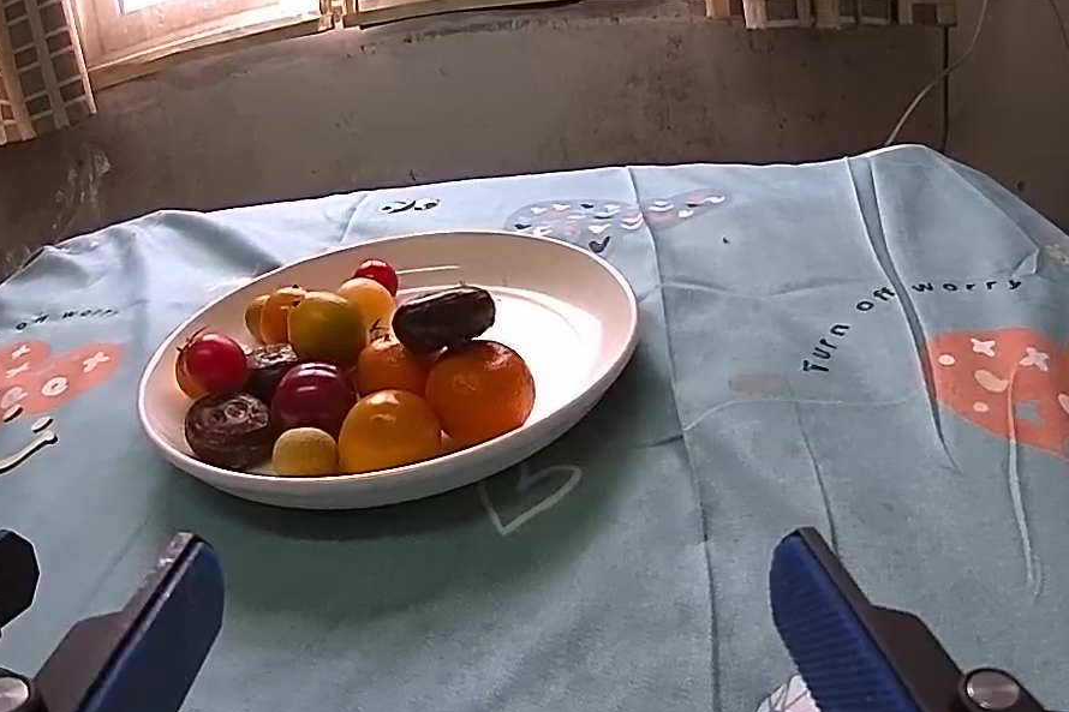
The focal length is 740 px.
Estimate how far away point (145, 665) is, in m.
0.076
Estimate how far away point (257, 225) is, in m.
0.622
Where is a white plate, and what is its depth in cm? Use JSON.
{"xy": [568, 310], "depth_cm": 40.6}
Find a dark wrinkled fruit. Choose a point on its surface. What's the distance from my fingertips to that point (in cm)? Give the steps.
Where the fingertips would meet: pixel (509, 543), depth ≈ 12.9 cm
Dark wrinkled fruit: pixel (435, 321), depth ≈ 30.2 cm
Ahead = object depth − fingertip depth = 30.2 − 12.9 = 17.3 cm
Right of the fingertips ≈ -2.9 cm
Down from the fingertips ≈ -4.4 cm
Straight-line distance = √(ahead² + right² + down²) = √(17.3² + (-2.9)² + (-4.4)²) = 18.1 cm
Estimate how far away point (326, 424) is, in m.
0.312
